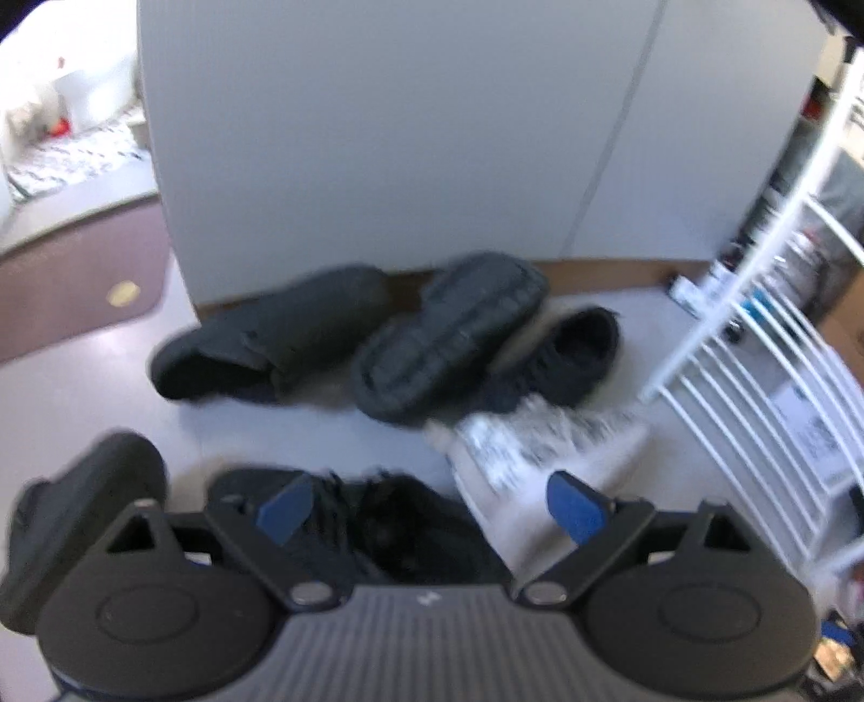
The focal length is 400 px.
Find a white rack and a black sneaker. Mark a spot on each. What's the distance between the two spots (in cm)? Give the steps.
White rack: at (712, 386), depth ≈ 56.8 cm
Black sneaker: at (571, 362), depth ≈ 42.7 cm
Gap in the image plane ≈ 33.6 cm
Depth gap = 56.8 - 42.7 = 14.1 cm
Total distance = √(gap in the image plane² + depth gap²) = √(33.6² + 14.1²) = 36.4 cm
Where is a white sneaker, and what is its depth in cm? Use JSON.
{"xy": [502, 457], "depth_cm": 24.4}
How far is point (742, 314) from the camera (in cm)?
35.6
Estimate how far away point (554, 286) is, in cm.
58.5
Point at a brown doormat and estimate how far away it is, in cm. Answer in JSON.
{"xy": [94, 274], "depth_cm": 49.5}
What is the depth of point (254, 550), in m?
0.07
